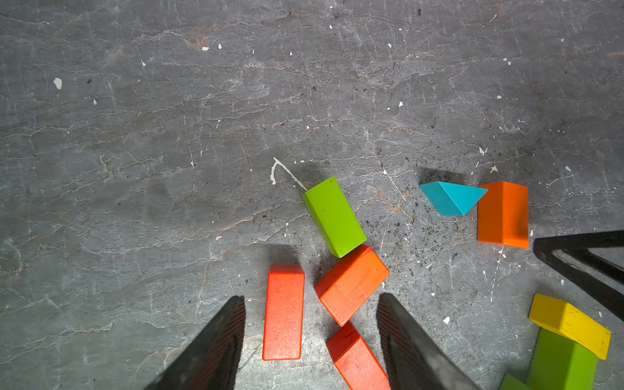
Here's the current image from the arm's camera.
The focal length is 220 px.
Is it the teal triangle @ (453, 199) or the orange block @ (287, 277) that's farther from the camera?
In this photo, of the teal triangle @ (453, 199) and the orange block @ (287, 277), the more distant one is the teal triangle.
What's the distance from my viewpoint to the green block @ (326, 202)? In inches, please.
Measured from the camera, the green block @ (326, 202) is 7.4 in away.
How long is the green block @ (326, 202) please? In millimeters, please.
The object referred to as the green block @ (326, 202) is roughly 60 mm long.
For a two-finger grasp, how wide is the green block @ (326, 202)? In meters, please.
The span of the green block @ (326, 202) from edge to edge is 0.033 m.
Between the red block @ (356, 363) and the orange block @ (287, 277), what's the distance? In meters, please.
The orange block @ (287, 277) lies at a distance from the red block @ (356, 363) of about 0.086 m.
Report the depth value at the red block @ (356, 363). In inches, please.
The camera is separated from the red block @ (356, 363) by 6.9 in.
